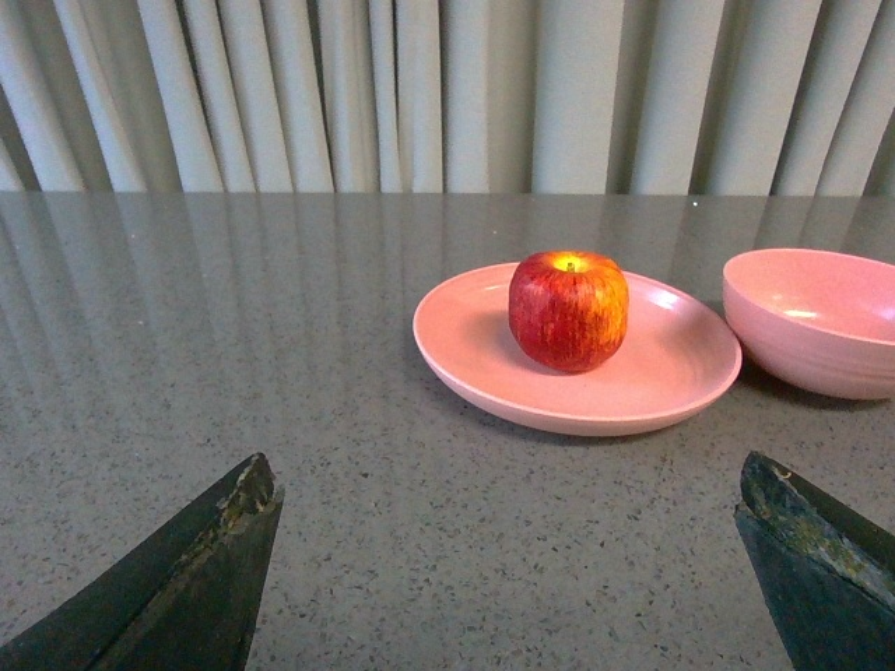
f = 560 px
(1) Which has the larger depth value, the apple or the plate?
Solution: plate
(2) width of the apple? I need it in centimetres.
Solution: 6.5
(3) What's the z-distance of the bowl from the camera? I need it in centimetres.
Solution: 38.5
